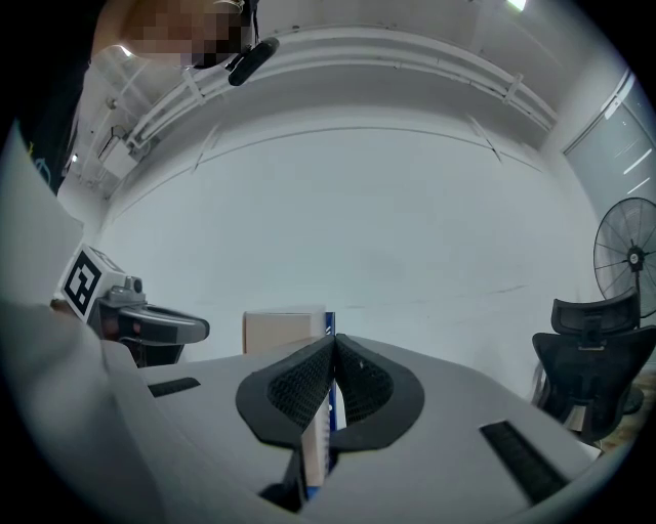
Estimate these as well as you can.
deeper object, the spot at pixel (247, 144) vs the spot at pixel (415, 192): the spot at pixel (247, 144)
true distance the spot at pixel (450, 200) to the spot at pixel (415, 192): 20.5 cm
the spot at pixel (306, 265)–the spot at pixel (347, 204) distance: 34.7 cm
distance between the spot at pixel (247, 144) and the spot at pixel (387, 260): 123.7 cm
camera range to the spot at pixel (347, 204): 70.7 cm
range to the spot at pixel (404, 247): 63.4 cm
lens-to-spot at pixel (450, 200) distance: 66.8 cm
